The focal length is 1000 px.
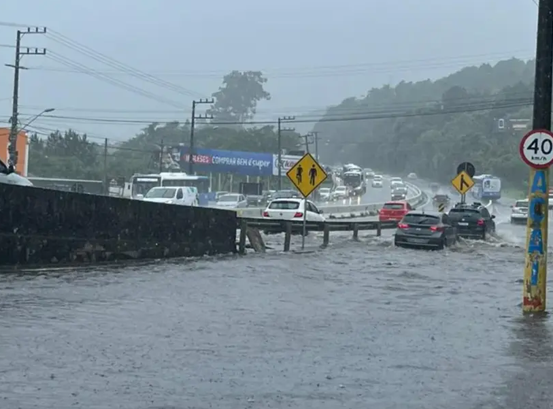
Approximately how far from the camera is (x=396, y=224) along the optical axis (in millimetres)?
40518

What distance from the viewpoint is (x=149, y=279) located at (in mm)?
18430

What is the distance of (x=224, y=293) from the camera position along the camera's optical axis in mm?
16801

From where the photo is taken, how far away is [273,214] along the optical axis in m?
39.2

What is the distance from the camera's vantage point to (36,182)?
61.1 metres

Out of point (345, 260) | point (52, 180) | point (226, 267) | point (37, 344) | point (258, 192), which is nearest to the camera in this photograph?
point (37, 344)

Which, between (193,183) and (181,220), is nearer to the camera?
(181,220)

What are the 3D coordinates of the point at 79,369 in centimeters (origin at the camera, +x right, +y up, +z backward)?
(-183, -153, -929)

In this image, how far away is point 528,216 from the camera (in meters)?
14.7

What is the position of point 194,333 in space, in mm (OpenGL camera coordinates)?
(-982, -1542, -11957)

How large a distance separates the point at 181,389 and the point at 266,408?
0.95 metres

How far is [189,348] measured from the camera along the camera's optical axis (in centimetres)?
1081

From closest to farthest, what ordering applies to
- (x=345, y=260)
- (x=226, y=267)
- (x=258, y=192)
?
(x=226, y=267), (x=345, y=260), (x=258, y=192)

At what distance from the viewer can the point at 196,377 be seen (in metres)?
9.21

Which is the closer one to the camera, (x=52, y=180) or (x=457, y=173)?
(x=457, y=173)

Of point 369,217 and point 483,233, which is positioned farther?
point 369,217

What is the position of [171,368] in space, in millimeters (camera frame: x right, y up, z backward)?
(-1000, -1565, -9566)

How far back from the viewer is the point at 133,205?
22.2m

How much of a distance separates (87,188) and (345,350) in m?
56.6

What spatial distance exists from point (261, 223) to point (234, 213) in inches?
206

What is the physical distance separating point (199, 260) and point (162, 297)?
8.41 metres

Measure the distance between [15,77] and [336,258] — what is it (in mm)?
31721

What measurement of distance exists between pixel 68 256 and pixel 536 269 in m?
9.43
